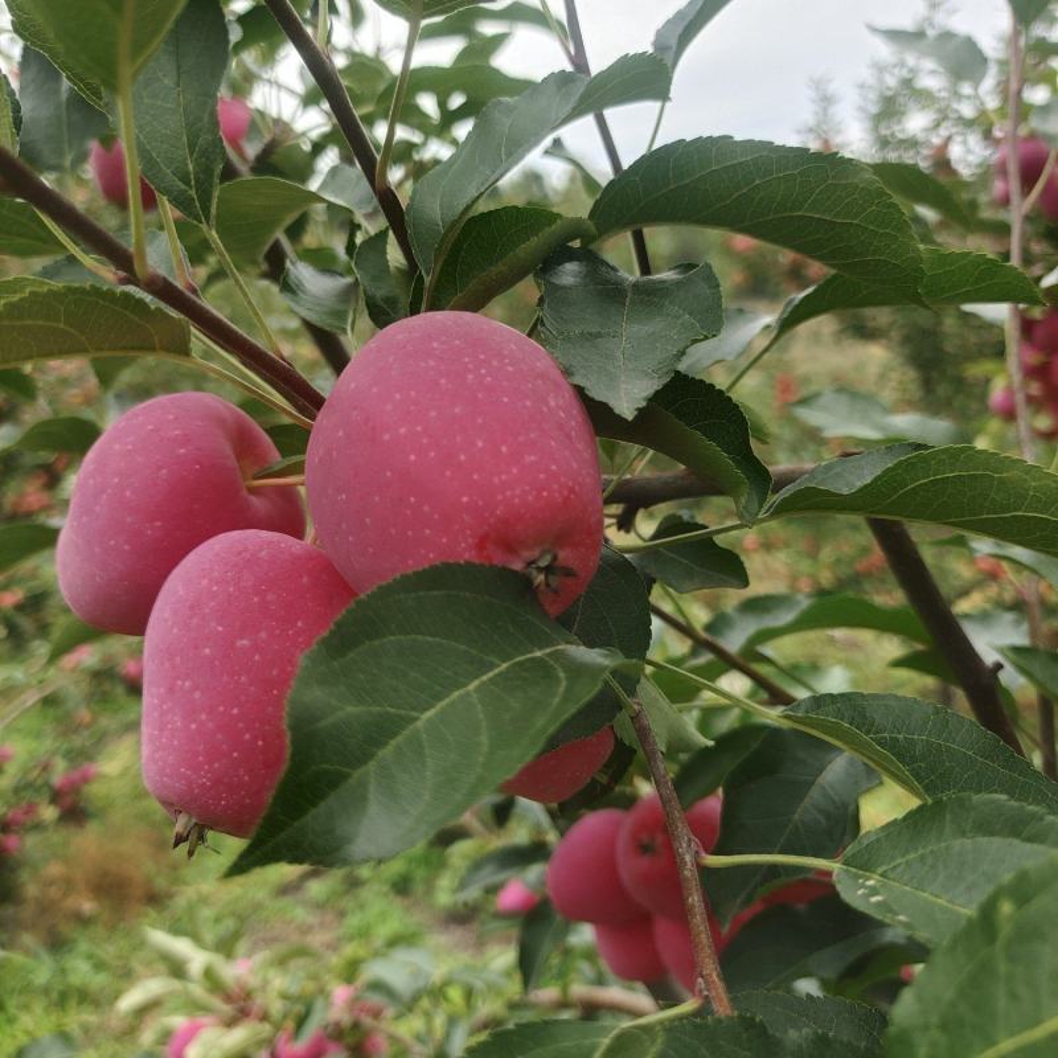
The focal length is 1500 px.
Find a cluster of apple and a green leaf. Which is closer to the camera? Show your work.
Cluster of apple: at (374, 519), depth ≈ 24.8 cm
Green leaf: at (417, 708), depth ≈ 22.2 cm
Depths: 22.2 < 24.8
Closer: green leaf
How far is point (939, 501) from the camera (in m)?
0.274
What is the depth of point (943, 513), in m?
0.276
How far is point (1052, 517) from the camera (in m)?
0.270
